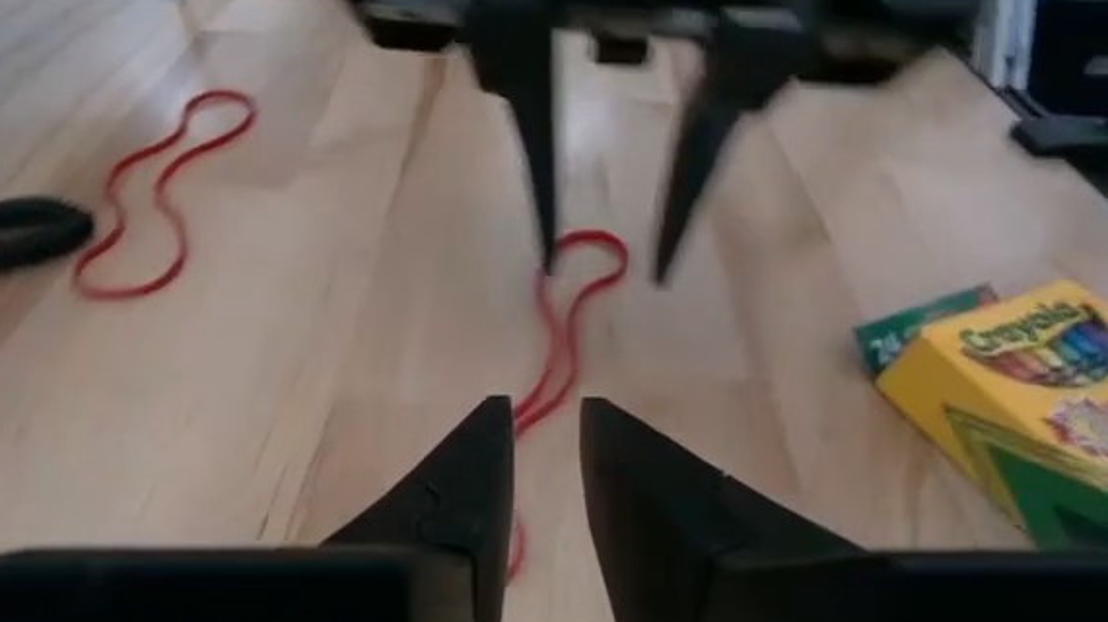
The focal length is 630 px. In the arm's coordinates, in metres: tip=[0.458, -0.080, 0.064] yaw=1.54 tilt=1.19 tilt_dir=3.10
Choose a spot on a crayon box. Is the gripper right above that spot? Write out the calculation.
Crayon box: pixel (998, 374)
Where the gripper would land: (526, 602)
Offset right in the image ≈ 0.136 m
Offset up in the image ≈ 0.055 m
Image right, in the arm's axes = (cos(yaw), sin(yaw)) = (cos(1.54), sin(1.54)) = (0.031, 1.000)
Image up, in the arm's axes = (-sin(yaw), cos(yaw)) = (-1.000, 0.031)
Move = offset right * image right + offset up * image up = 0.136 * (0.031, 1.000) + 0.055 * (-1.000, 0.031) = (-0.051, 0.138) m
Target = tip + move = (0.458, -0.080) + (-0.051, 0.138) = (0.407, 0.058) m
Distance to move = sqrt((-0.051)^2 + 0.138^2) = 0.147 m
Lined up (within 0.02 m)? 0.147 >= 0.02, so no
